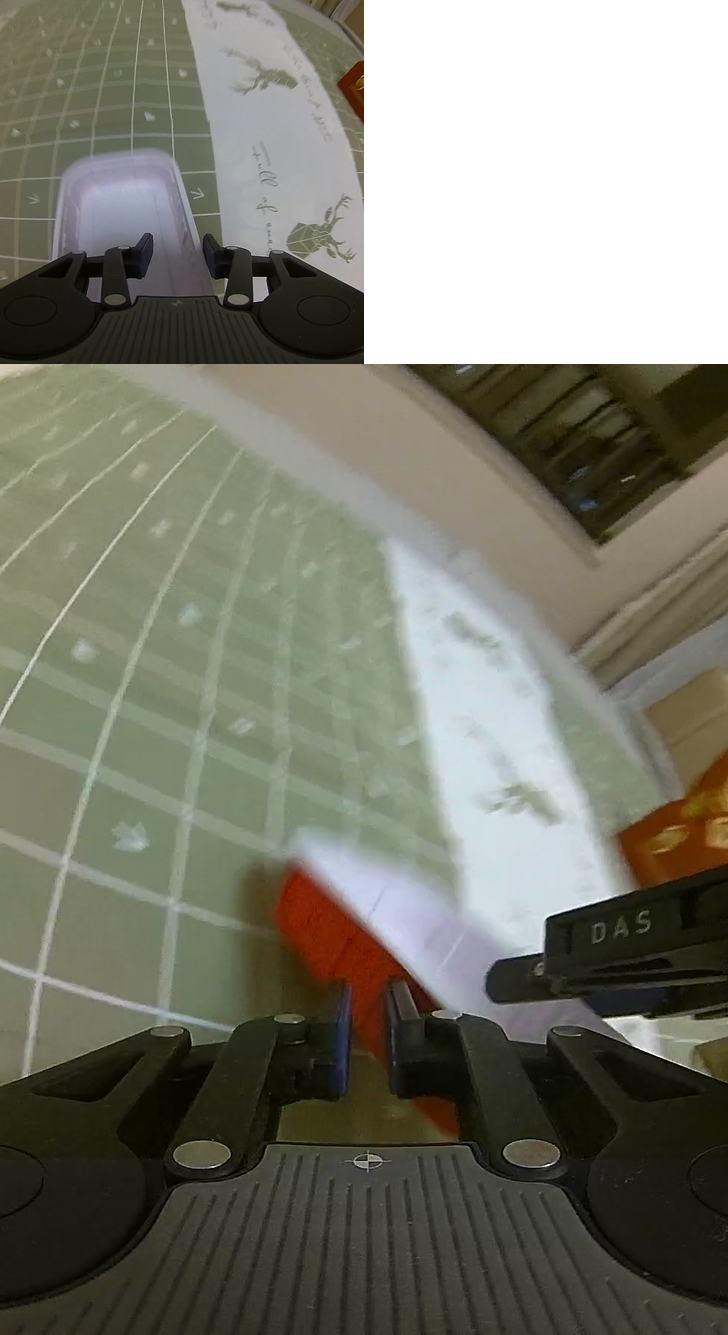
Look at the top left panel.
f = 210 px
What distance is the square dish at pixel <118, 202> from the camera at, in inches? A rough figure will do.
8 inches

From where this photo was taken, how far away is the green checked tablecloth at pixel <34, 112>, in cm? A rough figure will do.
24 centimetres

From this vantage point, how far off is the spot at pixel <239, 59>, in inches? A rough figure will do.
13 inches

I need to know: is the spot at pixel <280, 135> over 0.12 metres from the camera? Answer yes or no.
yes

